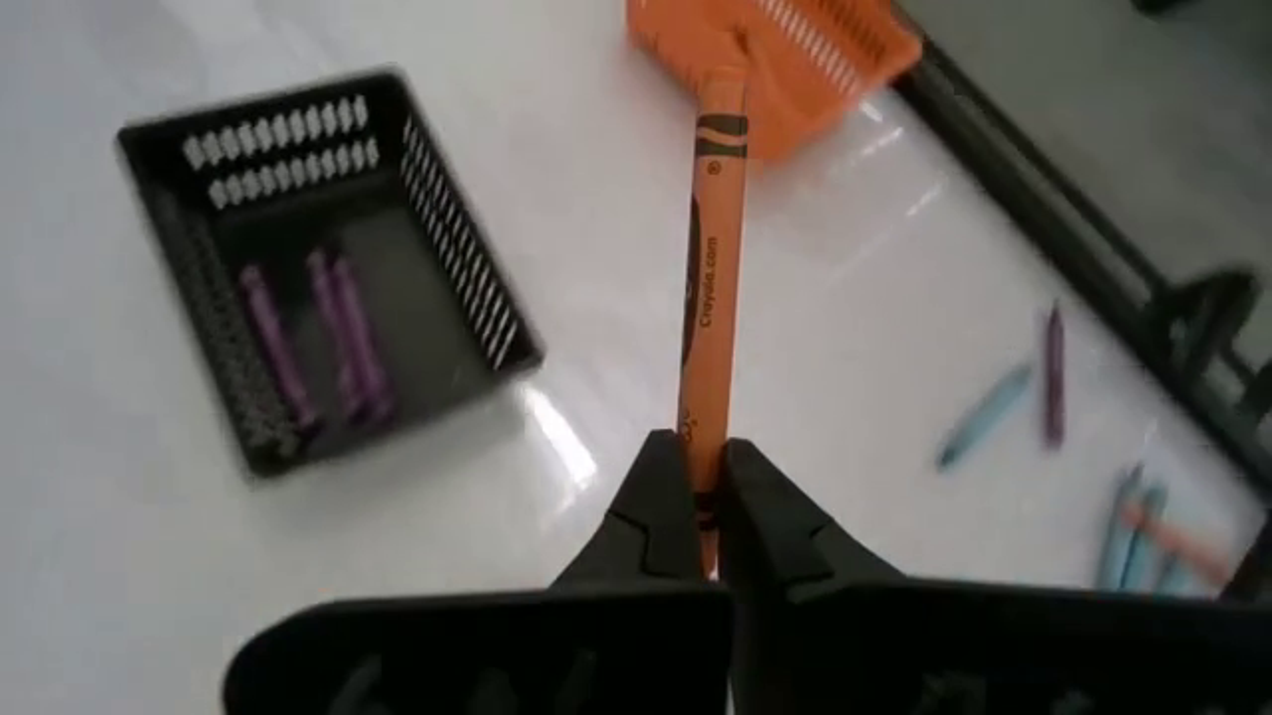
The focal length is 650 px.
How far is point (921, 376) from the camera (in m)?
0.360
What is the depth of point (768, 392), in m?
0.335
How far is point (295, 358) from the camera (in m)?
0.284
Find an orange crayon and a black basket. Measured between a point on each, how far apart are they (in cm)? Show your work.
Orange crayon: at (722, 90), depth: about 9.6 cm
Black basket: at (299, 181), depth: about 30.2 cm
Difference across the image: about 17.8 cm
Depth difference = 30.2 - 9.6 = 20.6 cm
Distance = sqrt(difference across the image^2 + depth difference^2) = sqrt(17.8^2 + 20.6^2) = 27.2 cm
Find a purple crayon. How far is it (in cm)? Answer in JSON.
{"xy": [253, 281], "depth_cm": 28.5}
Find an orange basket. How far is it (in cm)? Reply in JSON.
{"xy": [819, 50], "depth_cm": 40.9}
